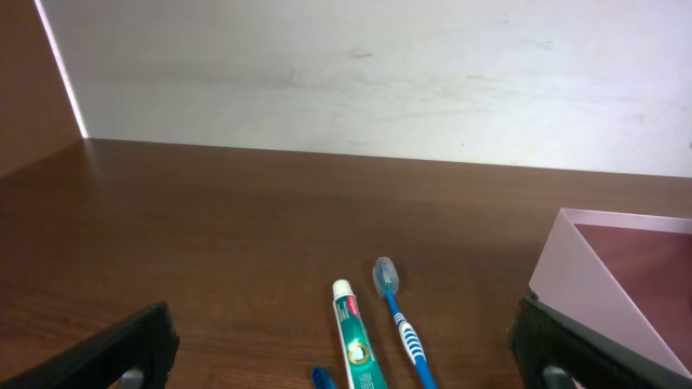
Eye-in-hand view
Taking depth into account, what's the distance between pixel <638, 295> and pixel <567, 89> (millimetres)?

Roughly 339 mm.

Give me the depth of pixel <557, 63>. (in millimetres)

Roughly 526 mm.

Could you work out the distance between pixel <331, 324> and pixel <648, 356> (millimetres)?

Roughly 213 mm.

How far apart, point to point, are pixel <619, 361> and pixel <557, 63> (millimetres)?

Roughly 585 mm.

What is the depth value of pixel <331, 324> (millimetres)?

Roughly 303 mm.

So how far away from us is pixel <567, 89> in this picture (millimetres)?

Roughly 543 mm.

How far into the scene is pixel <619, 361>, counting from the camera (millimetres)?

Roughly 62 mm.

